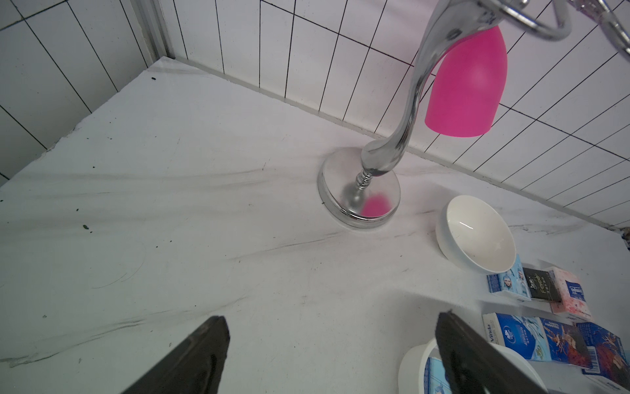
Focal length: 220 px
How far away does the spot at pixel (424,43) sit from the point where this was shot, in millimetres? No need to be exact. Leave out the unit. 214
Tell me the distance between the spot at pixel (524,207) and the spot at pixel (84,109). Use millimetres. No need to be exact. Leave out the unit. 840
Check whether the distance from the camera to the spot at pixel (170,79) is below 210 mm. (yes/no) No
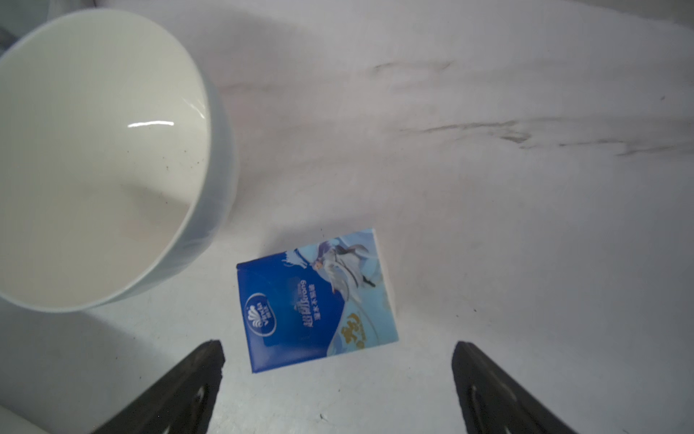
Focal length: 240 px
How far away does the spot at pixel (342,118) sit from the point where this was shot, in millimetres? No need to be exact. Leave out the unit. 157
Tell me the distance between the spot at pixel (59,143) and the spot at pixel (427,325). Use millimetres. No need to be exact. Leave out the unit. 225
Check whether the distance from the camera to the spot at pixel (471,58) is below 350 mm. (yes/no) Yes
